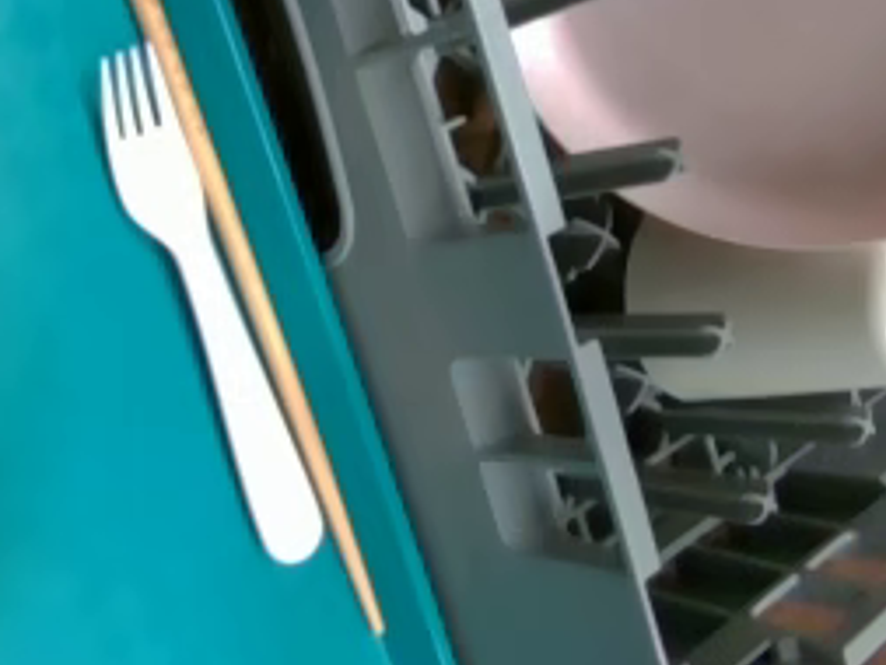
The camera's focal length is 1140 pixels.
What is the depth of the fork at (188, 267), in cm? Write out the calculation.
Actual size ≈ 15.9 cm
Edges: (113, 58), (295, 562)
Apparent size = √((295 - 113)² + (562 - 58)²) = 536 px
Depth = focal length × actual size / apparent size = 1140 × 15.9 / 536 = 33.8 cm
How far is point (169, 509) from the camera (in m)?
0.335
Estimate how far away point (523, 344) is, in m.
0.297
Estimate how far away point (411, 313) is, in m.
0.329
